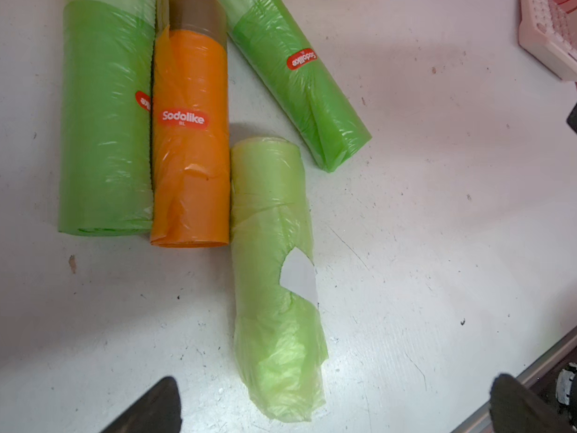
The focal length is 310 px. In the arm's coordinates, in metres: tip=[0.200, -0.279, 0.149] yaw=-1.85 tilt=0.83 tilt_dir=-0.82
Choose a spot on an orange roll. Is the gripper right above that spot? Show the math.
Orange roll: pixel (190, 160)
Spot straight below the gripper: (249, 348)
Error right in the image ≈ -0.038 m
Error up in the image ≈ 0.096 m
Image right, in the arm's axes = (cos(yaw), sin(yaw)) = (cos(-1.85), sin(-1.85)) = (-0.276, -0.961)
Image up, in the arm's axes = (-sin(yaw), cos(yaw)) = (0.961, -0.276)
Move = error right × image right + error up × image up = -0.038 × (-0.276, -0.961) + 0.096 × (0.961, -0.276) = (0.103, 0.010) m
New position = tip + move = (0.200, -0.279) + (0.103, 0.010) = (0.303, -0.269) m
Length of the move = √(0.103² + 0.010²) = 0.103 m
Lined up (within 0.02 m)? 0.103 ≥ 0.02, so no
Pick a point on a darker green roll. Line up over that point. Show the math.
Darker green roll: pixel (104, 127)
Spot straight below the gripper: (249, 348)
Error right in the image ≈ -0.081 m
Error up in the image ≈ 0.107 m
Image right, in the arm's axes = (cos(yaw), sin(yaw)) = (cos(-1.85), sin(-1.85)) = (-0.276, -0.961)
Image up, in the arm's axes = (-sin(yaw), cos(yaw)) = (0.961, -0.276)
Move = error right × image right + error up × image up = -0.081 × (-0.276, -0.961) + 0.107 × (0.961, -0.276) = (0.125, 0.048) m
New position = tip + move = (0.200, -0.279) + (0.125, 0.048) = (0.325, -0.231) m
Length of the move = √(0.125² + 0.048²) = 0.134 m
Lined up before the move (within 0.02 m)? 0.134 ≥ 0.02, so no
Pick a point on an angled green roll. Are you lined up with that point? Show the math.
Angled green roll: pixel (293, 73)
Spot straight below the gripper: (249, 348)
Error right in the image ≈ 0.022 m
Error up in the image ≈ 0.169 m
Image right, in the arm's axes = (cos(yaw), sin(yaw)) = (cos(-1.85), sin(-1.85)) = (-0.276, -0.961)
Image up, in the arm's axes = (-sin(yaw), cos(yaw)) = (0.961, -0.276)
Move = error right × image right + error up × image up = 0.022 × (-0.276, -0.961) + 0.169 × (0.961, -0.276) = (0.156, -0.068) m
New position = tip + move = (0.200, -0.279) + (0.156, -0.068) = (0.356, -0.347) m
Length of the move = √(0.156² + (-0.068)²) = 0.170 m
Lined up (within 0.02 m)? 0.170 ≥ 0.02, so no
